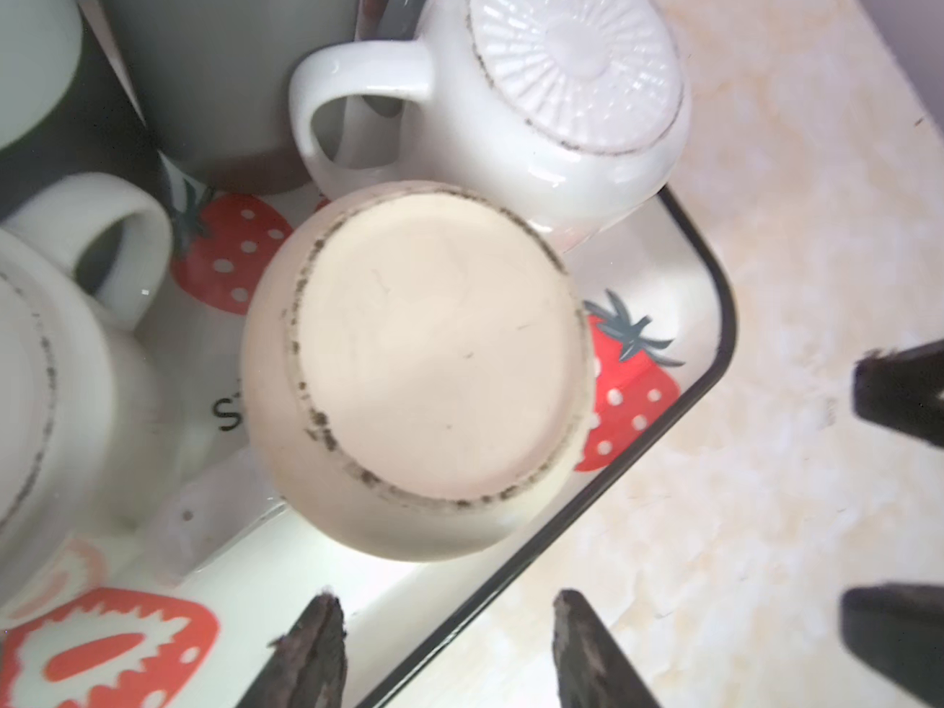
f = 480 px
Operator: The mug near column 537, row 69 is where the handle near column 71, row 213 has to end up. Which way does it move, left or right?
Robot: right
Operator: Determine whether the handle is down or up from the mug in the image.
Robot: down
